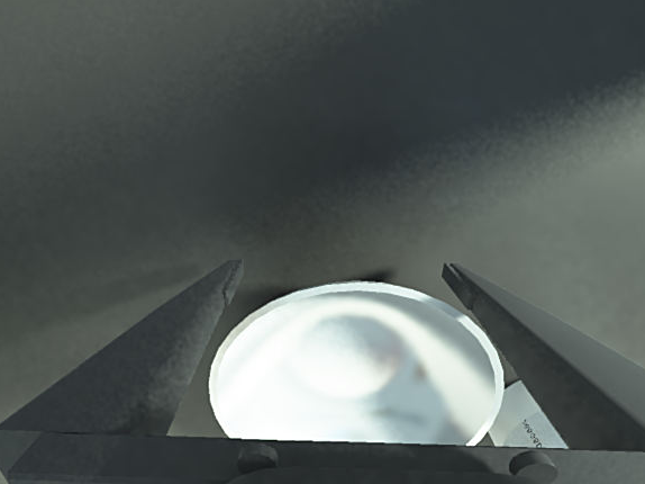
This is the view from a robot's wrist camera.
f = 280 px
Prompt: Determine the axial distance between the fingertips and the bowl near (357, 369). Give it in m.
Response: Approx. 0.008 m.

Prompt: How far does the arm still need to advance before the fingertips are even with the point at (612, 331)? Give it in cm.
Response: The point at (612, 331) is 1.0 cm ahead.

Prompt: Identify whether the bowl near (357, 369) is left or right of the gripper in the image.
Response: Right!

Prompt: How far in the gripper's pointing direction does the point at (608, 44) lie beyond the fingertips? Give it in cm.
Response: I'd say 0.7 cm.

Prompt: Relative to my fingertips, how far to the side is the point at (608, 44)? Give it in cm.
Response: That's 7.9 cm to the right.

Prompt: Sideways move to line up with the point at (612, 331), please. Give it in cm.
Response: For the point at (612, 331): 12.3 cm to the right.

